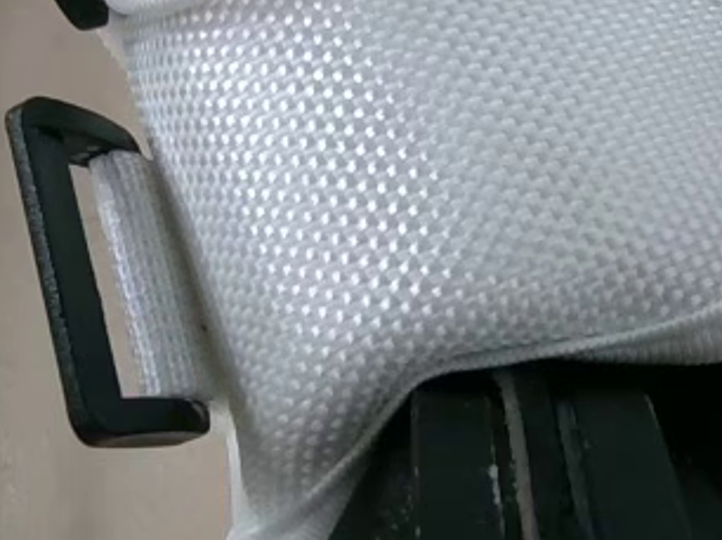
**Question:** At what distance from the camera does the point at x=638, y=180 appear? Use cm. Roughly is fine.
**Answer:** 8 centimeters

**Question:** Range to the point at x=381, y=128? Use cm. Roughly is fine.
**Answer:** 8 centimeters

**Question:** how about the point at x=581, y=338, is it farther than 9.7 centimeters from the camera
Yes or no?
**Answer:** no

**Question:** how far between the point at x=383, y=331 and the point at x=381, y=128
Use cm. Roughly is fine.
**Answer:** 2 centimeters

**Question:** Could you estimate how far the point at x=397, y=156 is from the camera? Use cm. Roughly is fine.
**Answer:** 8 centimeters

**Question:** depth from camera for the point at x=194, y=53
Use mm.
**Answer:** 86 millimeters

